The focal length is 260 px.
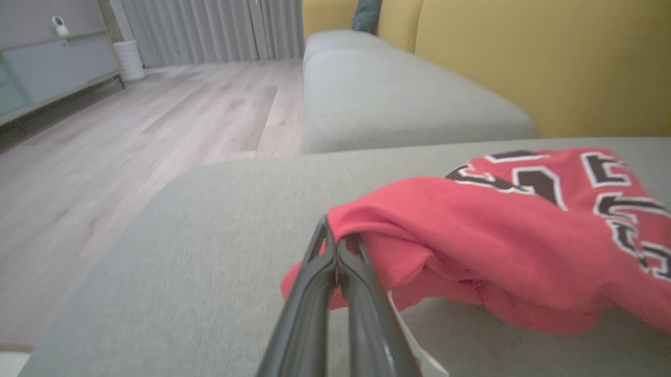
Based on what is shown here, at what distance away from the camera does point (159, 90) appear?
2.23m

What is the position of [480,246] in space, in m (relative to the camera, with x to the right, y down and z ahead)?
(0.060, 0.019, 0.105)

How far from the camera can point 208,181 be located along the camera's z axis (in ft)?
1.18

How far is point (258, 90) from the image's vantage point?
2.09m

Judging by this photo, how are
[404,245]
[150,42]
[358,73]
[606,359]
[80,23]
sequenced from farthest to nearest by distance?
1. [150,42]
2. [80,23]
3. [358,73]
4. [606,359]
5. [404,245]

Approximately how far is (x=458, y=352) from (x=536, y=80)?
761mm

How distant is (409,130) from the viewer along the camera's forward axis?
22.32 inches

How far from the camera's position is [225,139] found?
4.428 ft

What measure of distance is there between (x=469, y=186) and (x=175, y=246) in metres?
0.27

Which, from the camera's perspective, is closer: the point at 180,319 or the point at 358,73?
the point at 180,319

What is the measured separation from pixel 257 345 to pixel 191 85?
2.76 meters

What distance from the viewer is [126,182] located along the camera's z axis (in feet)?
3.42

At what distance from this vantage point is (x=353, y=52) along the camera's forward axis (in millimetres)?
1203

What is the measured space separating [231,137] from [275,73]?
5.153ft

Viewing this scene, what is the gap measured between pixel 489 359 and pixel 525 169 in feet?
0.44

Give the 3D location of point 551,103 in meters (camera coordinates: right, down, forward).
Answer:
(0.527, -0.238, 0.604)

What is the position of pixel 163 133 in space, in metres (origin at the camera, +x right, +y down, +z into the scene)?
(-0.989, -0.385, 1.442)

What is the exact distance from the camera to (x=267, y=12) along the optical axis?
3038 mm

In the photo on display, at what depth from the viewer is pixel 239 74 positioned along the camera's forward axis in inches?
104.09

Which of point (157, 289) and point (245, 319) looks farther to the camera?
point (157, 289)

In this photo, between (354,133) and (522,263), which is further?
(354,133)

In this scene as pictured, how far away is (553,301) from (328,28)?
2.84m

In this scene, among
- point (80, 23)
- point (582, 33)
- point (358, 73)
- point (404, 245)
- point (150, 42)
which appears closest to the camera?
point (404, 245)
